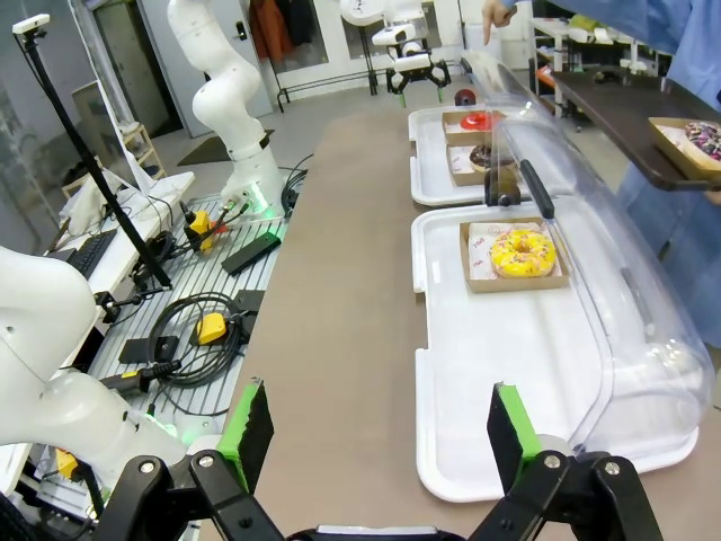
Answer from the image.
Depth to pixel (x=371, y=78), please.
=> 3.97 metres
Which sits further from the lens, pixel (x=274, y=40) or pixel (x=108, y=113)?
=> pixel (x=274, y=40)
the camera and pixel (x=295, y=127) more than 6.6 metres apart?
=> nope
Straight-line distance, pixel (x=136, y=20) to pixel (x=274, y=40)?
=> 2.01 metres
Depth to pixel (x=409, y=380), please.
=> 0.47 metres
Work out whether pixel (x=136, y=20) or pixel (x=381, y=344) is the more distant one.
=> pixel (x=136, y=20)
distance pixel (x=295, y=127) and pixel (x=371, y=78)
=> 1.11 metres
Estimate how far pixel (x=409, y=380) lies from pixel (x=108, y=113) in the physical scene.
=> 0.94 metres
